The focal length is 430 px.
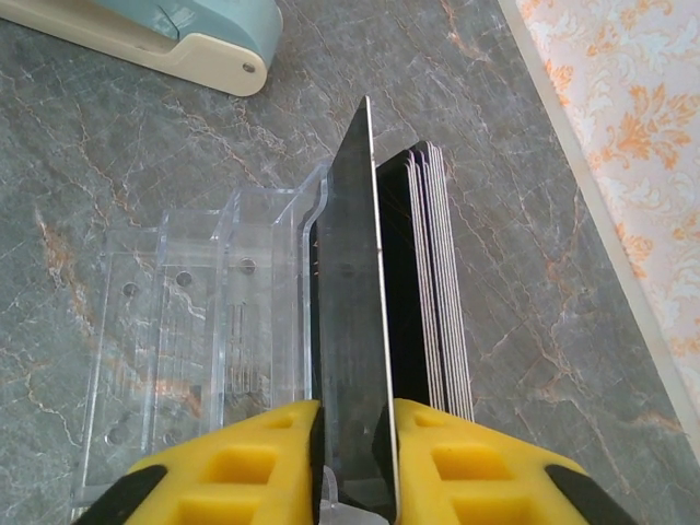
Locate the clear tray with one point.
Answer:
(197, 317)

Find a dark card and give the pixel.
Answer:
(350,328)

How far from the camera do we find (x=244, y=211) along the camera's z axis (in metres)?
0.219

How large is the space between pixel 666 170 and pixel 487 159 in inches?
4.62

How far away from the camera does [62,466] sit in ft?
0.549

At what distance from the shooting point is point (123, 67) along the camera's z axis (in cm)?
22.4

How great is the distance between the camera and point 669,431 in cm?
25.4

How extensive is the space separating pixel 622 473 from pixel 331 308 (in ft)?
0.736

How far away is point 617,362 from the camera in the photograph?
258mm

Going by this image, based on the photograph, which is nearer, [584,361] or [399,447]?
[399,447]

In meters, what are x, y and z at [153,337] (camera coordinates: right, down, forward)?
(-0.090, 0.035, 0.190)

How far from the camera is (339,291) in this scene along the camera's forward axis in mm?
111

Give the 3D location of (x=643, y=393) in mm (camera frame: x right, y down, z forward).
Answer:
(176, 82, 257)

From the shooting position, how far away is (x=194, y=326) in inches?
7.72

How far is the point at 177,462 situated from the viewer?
65 mm

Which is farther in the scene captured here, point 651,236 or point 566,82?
point 566,82

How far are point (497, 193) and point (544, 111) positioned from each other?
8.7cm

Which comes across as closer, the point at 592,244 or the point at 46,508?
the point at 46,508

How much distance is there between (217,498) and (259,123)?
212 millimetres
